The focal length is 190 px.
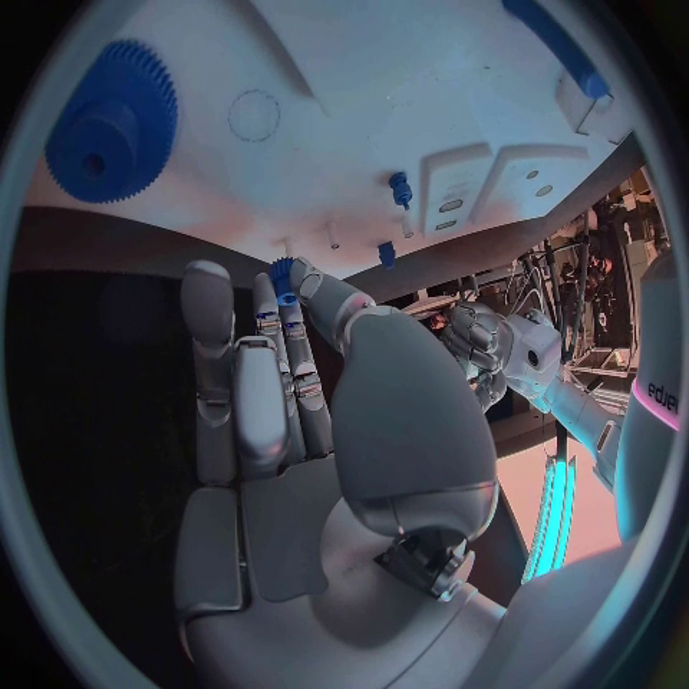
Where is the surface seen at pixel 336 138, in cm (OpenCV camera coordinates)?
(-0.1, -8.4, 7.7)

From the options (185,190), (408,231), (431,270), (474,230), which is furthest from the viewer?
(431,270)

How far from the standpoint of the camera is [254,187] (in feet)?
0.304

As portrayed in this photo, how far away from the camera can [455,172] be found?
102 millimetres

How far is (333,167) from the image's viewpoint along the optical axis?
3.80 inches

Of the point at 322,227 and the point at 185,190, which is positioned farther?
the point at 322,227

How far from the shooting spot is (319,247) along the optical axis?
0.189m

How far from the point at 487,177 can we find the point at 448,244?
0.533 ft

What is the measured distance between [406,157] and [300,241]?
109 mm

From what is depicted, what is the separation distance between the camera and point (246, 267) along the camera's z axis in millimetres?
185

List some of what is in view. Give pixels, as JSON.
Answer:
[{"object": "small blue gear", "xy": [283, 273]}, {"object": "larger blue gear", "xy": [112, 128]}]

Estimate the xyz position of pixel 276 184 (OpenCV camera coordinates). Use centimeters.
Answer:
(-3.8, -7.6, 9.7)

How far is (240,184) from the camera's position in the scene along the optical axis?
86mm

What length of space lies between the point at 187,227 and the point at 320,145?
95 millimetres

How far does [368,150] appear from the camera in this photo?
0.088 meters

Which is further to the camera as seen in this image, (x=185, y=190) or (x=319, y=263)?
(x=319, y=263)

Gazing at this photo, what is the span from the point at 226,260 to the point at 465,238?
12.77 inches

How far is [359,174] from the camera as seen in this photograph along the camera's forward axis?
10.6 centimetres
